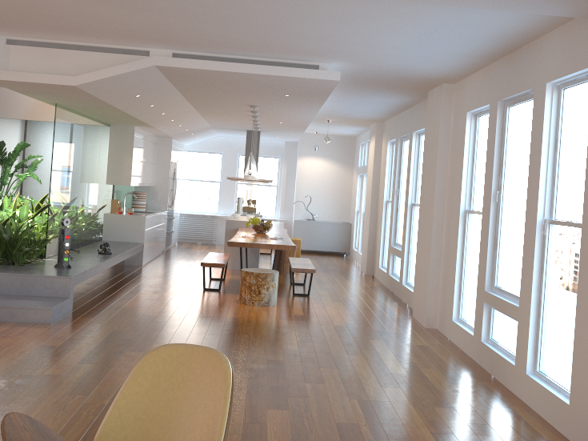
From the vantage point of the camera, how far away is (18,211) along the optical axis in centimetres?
927

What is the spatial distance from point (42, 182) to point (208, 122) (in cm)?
305

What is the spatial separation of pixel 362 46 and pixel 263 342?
2.82m

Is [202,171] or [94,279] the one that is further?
[202,171]

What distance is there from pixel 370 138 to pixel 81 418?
9.61 meters

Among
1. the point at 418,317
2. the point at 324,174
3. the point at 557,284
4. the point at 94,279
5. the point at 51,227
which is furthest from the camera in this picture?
the point at 324,174

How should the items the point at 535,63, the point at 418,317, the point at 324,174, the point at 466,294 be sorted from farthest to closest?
the point at 324,174
the point at 418,317
the point at 466,294
the point at 535,63

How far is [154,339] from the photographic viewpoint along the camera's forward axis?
21.2 ft

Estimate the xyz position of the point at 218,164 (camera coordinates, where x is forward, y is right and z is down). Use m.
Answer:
(16.93, -1.80, -1.34)

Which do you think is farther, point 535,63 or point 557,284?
point 535,63

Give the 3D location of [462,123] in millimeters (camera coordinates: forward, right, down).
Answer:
(7252, 1750, -1003)

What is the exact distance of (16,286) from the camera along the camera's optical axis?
7.40 metres

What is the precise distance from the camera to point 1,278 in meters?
7.39

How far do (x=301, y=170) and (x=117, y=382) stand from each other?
456 inches

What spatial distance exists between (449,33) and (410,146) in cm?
459

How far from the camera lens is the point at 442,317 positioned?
299 inches

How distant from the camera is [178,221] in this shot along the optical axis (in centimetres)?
1623

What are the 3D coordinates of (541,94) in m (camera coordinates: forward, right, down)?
(5.15, 1.83, -0.93)

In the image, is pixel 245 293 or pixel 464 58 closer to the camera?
pixel 464 58

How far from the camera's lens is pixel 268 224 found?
10.9 metres

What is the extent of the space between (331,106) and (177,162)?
214 inches

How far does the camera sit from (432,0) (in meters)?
4.19

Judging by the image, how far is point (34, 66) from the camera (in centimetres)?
693
